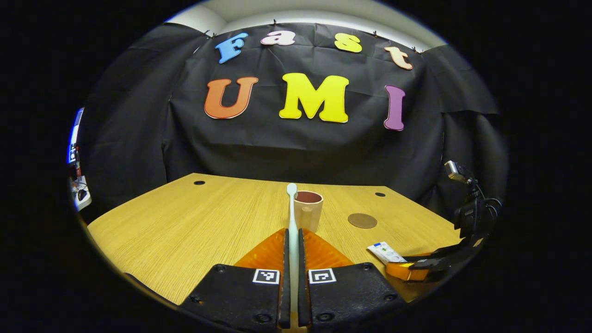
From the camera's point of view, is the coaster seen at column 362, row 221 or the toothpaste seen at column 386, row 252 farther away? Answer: The coaster is further.
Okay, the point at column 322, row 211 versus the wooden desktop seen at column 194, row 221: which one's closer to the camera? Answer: The nearer one is the wooden desktop seen at column 194, row 221.
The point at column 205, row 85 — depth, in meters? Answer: It's 0.611 meters away.
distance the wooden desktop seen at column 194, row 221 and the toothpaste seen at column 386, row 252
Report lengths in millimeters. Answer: Roughly 451 millimeters in a straight line.
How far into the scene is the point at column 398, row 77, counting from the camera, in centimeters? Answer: I'd say 60.6 centimeters.
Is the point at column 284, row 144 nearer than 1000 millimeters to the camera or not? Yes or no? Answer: yes
